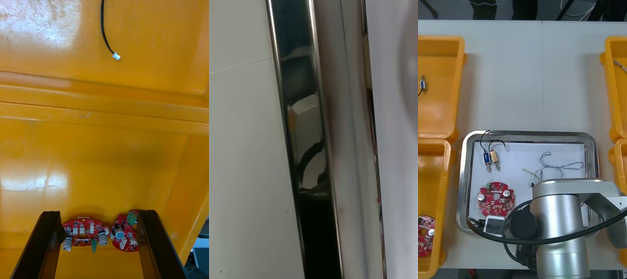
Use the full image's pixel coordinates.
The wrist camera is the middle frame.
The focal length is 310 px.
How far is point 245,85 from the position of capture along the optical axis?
0.113 metres

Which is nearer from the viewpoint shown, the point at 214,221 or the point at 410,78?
the point at 410,78

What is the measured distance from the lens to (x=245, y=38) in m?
0.110

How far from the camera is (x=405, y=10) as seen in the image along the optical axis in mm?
95

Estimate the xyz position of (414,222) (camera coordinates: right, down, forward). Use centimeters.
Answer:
(3.5, 2.9, 10.6)

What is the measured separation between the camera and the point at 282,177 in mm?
116

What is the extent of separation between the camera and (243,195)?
0.400ft

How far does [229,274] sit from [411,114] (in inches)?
3.92

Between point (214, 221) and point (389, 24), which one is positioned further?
point (214, 221)

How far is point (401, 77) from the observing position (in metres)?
0.099

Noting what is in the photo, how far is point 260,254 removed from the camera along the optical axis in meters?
0.126

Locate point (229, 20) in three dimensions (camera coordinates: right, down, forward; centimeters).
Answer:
(-2.9, -4.0, 10.9)

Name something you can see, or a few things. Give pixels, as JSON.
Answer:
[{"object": "metal tray", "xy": [288, 70]}]

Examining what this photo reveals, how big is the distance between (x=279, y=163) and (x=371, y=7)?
0.060 meters

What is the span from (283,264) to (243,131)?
5.6cm

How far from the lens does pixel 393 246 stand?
0.109 metres

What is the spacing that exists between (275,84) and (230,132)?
2.6cm

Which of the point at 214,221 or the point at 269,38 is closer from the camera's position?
the point at 269,38
